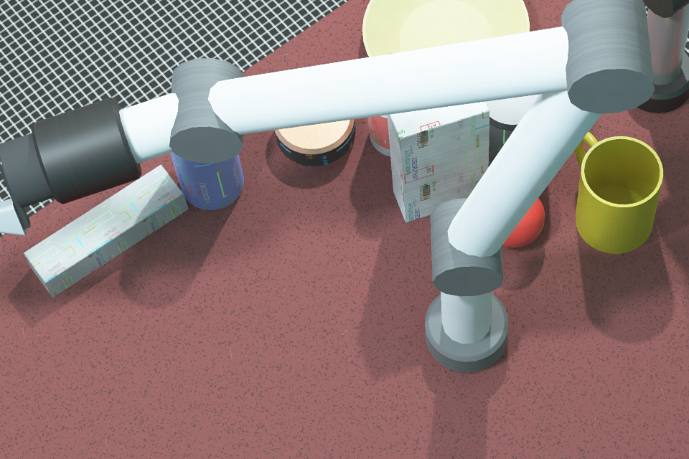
<question>Which is the far one, pixel <133, 19> or the mug at <617, 183>?</question>
<answer>Pixel <133, 19>.</answer>
<question>Which is the far one, pixel <512, 214> or pixel <400, 160>?</question>
<answer>Pixel <400, 160>.</answer>
<question>Which is the far one, pixel <176, 113> or pixel <205, 361>?</question>
<answer>Pixel <205, 361>.</answer>
<question>Which is the far one, pixel <75, 137> or pixel <44, 327>?</question>
<answer>Pixel <44, 327>.</answer>
<question>Find the depth of the box at <437, 155>. I need it in cm. Roughly is fine.</question>
<answer>168 centimetres.</answer>
<question>how far apart the box at <437, 155> and the mug at <617, 183>
I need it in cm. Roughly is fine.</question>
<answer>21 centimetres.</answer>
